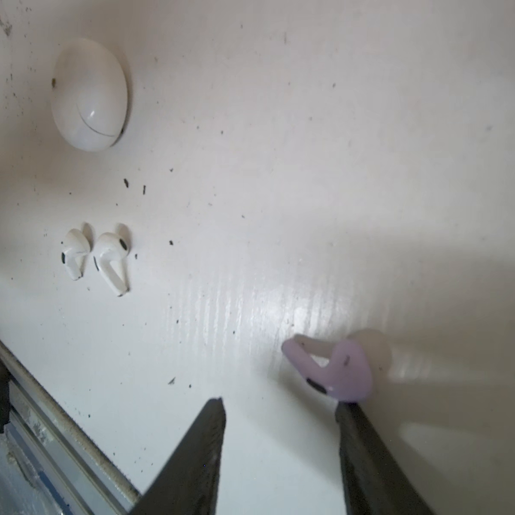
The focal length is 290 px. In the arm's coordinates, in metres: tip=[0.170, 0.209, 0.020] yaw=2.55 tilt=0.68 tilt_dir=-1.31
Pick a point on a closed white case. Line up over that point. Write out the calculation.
Closed white case: at (89, 95)
Going straight down, the gripper lands at: (298, 393)
Error right in the picture ≈ -0.097 m
Error up in the picture ≈ 0.116 m
Picture right, in the arm's axes = (cos(yaw), sin(yaw)) = (cos(2.55), sin(2.55)) = (-0.830, 0.558)
Picture up, in the arm's axes = (-sin(yaw), cos(yaw)) = (-0.558, -0.830)
Move = error right · picture right + error up · picture up = -0.097 · (-0.830, 0.558) + 0.116 · (-0.558, -0.830) = (0.016, -0.150) m
Goal = tip + move = (0.170, 0.209) + (0.016, -0.150) = (0.186, 0.059) m
Length of the move = √(0.016² + (-0.150)²) = 0.151 m
Lined up already (within 0.02 m)? 0.151 ≥ 0.02, so no
